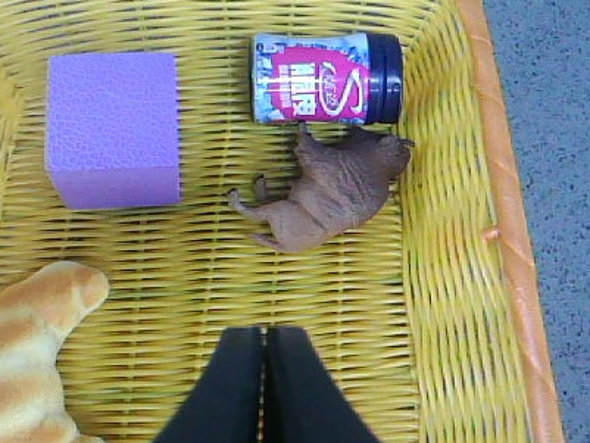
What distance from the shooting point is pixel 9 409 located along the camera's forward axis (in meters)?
0.306

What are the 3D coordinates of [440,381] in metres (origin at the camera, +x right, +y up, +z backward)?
(0.067, -0.074, -0.342)

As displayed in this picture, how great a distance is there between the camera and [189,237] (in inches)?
14.95

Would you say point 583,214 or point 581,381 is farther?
point 583,214

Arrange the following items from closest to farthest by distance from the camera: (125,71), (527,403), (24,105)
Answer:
(527,403)
(125,71)
(24,105)

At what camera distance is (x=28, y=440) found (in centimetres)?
30.5

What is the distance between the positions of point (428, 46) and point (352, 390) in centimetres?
18.8

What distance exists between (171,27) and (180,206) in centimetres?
10.0

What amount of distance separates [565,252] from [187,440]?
0.354 meters

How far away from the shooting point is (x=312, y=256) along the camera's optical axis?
379 mm

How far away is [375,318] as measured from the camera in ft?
1.210

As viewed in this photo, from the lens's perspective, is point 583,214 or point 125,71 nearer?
point 125,71

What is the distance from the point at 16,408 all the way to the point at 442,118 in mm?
245

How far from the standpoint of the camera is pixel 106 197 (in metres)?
0.361

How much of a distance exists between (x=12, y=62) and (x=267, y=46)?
14.1 cm

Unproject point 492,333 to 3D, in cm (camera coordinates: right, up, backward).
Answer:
(8.6, -4.9, -32.2)

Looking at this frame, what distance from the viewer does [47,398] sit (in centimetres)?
31.5

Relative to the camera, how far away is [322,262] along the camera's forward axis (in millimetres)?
378

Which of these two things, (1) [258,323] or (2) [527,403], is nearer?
(2) [527,403]

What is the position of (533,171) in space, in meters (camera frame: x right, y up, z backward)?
(0.133, 0.028, -0.412)

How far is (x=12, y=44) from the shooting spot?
0.384m

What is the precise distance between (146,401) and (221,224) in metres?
0.097

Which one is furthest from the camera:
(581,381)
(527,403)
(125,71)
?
(581,381)
